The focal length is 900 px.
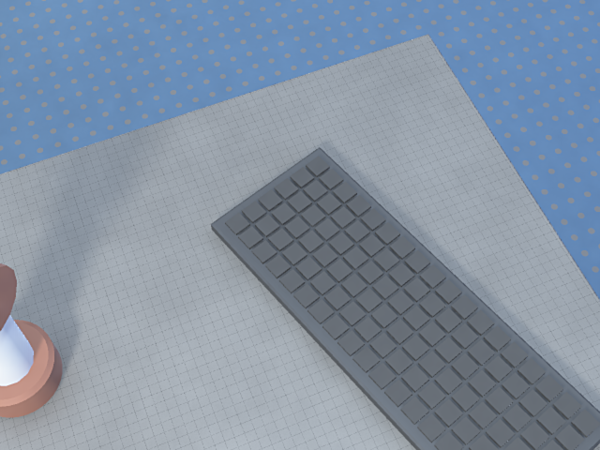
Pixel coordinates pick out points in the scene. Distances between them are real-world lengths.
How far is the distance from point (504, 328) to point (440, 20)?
1.32 m

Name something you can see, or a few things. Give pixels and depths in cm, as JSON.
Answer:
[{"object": "keyboard", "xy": [400, 319], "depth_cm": 75.6}]

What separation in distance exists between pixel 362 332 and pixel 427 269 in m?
0.08

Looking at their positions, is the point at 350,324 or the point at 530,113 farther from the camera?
the point at 530,113

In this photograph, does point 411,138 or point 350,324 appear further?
point 411,138

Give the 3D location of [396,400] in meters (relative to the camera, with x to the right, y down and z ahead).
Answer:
(0.077, 0.141, 0.720)

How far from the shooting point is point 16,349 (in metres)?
0.69

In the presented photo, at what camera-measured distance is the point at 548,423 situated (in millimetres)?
709

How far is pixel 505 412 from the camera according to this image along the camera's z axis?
717mm

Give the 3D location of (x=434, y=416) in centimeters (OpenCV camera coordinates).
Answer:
(10.7, 15.2, 71.3)

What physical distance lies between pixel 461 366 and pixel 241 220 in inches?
9.10

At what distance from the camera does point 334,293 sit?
0.77 meters

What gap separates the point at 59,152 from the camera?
5.881ft

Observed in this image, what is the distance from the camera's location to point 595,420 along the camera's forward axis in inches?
27.95

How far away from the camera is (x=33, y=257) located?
2.657 feet

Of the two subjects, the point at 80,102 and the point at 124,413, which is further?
the point at 80,102

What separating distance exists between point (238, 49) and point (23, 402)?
1320 millimetres

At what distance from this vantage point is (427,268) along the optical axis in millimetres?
784
